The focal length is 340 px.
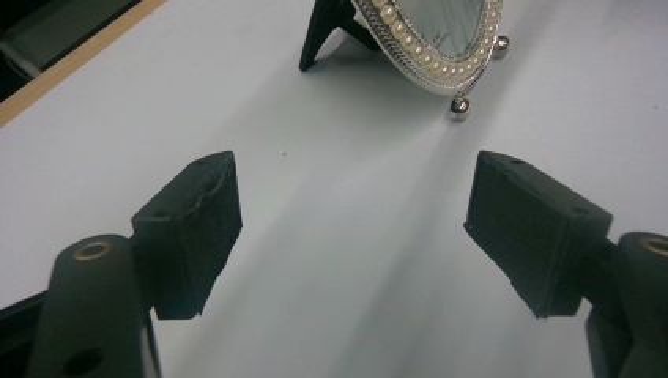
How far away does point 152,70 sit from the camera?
0.983 ft

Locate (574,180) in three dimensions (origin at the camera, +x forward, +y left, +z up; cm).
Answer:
(15.7, -11.1, 0.4)

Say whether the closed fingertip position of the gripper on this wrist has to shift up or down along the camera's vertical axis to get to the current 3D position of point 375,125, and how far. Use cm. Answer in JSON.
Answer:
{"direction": "up", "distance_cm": 3.4}

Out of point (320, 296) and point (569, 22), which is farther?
point (569, 22)

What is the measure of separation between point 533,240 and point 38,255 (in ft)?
0.84

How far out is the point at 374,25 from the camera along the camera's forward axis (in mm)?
147

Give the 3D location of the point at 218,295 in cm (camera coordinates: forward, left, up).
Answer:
(16.3, 5.6, -5.1)

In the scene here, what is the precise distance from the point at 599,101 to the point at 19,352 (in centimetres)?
24.0

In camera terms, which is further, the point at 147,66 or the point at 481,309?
the point at 147,66

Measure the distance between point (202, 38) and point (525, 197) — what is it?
1.040 ft

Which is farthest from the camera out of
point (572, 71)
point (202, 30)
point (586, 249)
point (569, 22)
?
point (202, 30)

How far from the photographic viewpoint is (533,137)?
0.17m

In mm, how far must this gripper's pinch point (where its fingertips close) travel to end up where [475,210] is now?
40

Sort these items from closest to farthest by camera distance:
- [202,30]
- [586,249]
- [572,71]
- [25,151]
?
1. [586,249]
2. [572,71]
3. [25,151]
4. [202,30]

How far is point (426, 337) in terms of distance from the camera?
134 mm

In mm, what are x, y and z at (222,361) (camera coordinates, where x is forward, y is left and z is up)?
(145, 48, -74)

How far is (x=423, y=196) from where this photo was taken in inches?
6.69

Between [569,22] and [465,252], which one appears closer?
[465,252]

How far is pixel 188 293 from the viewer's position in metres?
0.07

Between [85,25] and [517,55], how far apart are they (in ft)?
6.41

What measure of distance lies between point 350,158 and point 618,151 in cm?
12.9

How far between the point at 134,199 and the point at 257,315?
0.390ft

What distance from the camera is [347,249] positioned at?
16.2 centimetres

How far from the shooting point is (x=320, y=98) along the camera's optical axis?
0.748 feet

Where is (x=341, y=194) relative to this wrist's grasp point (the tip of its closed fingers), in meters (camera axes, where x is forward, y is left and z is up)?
(0.073, 0.001, -0.007)

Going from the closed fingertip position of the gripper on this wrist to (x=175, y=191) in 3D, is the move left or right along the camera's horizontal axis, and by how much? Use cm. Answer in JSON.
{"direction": "left", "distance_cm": 4.2}

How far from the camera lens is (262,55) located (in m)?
0.27
